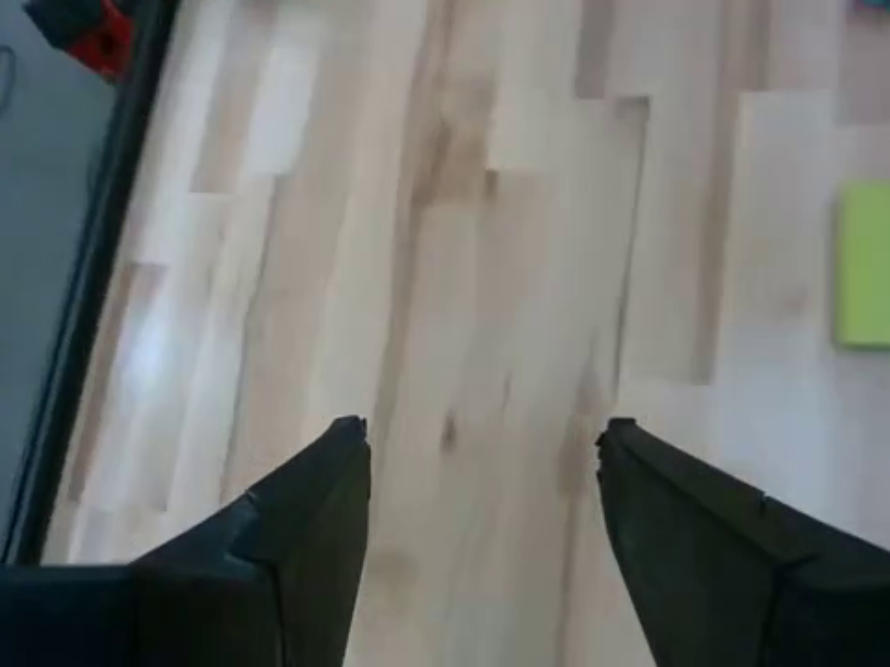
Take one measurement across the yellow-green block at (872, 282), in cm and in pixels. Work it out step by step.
Real size ≈ 7.6 cm
Edge pixels: (872, 180), (872, 345)
Size in the image = 345 − 180 = 165 px
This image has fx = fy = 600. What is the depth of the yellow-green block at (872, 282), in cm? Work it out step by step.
Depth = focal length × real size ÷ size in the image = 600 × 7.6 ÷ 165 = 27.6 cm
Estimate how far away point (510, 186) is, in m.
0.346
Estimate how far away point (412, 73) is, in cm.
38.5
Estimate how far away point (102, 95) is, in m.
1.760
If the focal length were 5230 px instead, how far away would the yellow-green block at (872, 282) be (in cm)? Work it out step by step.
Depth = focal length × real size ÷ size in the image = 5230 × 7.6 ÷ 165 = 240.9 cm
